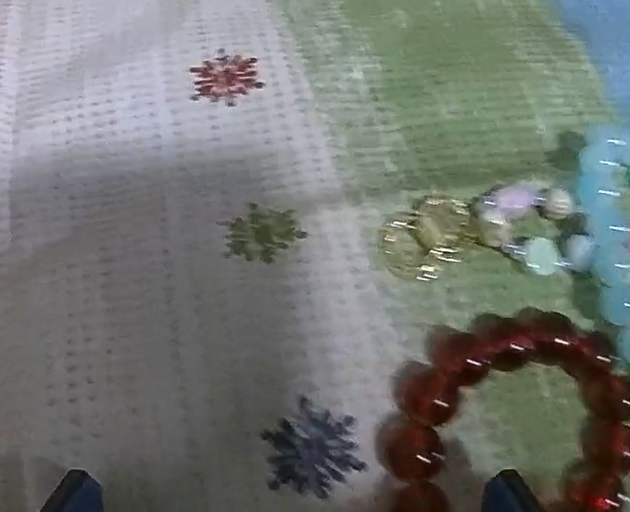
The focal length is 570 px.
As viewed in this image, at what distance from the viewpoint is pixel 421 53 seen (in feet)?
0.605

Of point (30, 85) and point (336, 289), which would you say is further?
point (30, 85)

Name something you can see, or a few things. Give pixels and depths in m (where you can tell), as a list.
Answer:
- small gold clasp [425,244]: 0.149 m
- red bracelet [513,453]

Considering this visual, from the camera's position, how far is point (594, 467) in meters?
0.124

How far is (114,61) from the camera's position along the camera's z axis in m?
0.175

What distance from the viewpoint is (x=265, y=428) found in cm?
12.3

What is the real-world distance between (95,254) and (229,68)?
75 mm

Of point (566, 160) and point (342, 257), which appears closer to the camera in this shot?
point (342, 257)

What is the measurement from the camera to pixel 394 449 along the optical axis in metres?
0.121

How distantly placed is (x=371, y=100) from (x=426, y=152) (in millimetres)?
25

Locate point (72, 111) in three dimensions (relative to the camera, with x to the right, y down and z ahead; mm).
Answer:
(-75, -47, 164)

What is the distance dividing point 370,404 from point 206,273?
0.170ft

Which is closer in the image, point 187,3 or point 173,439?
point 173,439

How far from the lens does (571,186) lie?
159 millimetres

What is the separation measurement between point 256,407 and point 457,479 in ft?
0.163

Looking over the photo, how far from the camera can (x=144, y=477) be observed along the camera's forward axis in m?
0.116

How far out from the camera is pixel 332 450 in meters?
0.122

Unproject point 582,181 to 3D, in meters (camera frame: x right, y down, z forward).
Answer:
(0.077, -0.023, 0.152)
